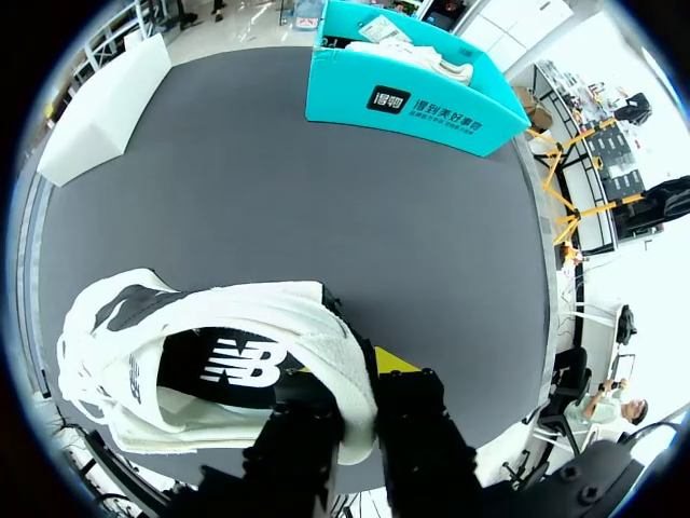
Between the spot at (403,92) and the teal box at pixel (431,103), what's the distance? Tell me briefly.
They're about 5.2 cm apart.
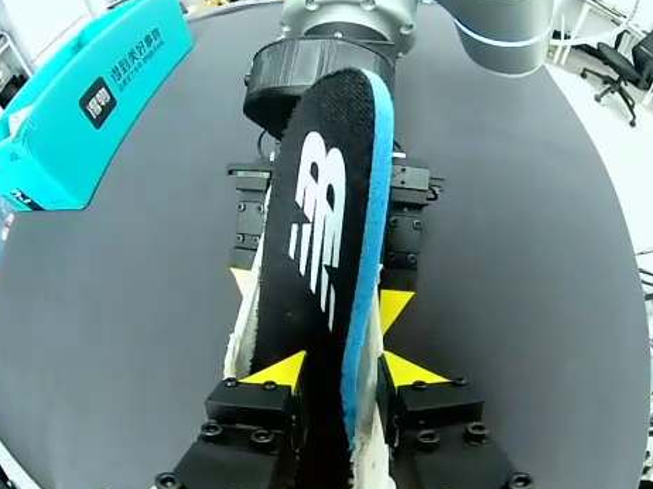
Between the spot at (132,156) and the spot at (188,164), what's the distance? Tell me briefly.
They're about 11.3 cm apart.
